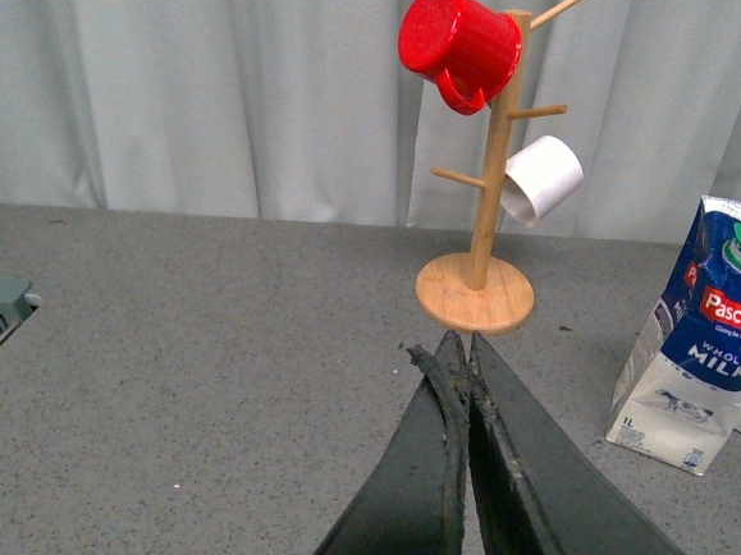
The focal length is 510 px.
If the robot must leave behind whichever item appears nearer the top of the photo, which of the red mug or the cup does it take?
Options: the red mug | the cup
the cup
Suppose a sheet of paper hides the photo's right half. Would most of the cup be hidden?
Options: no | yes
yes
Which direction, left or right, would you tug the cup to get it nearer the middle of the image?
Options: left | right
left
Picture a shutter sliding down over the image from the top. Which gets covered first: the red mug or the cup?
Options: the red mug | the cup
the red mug
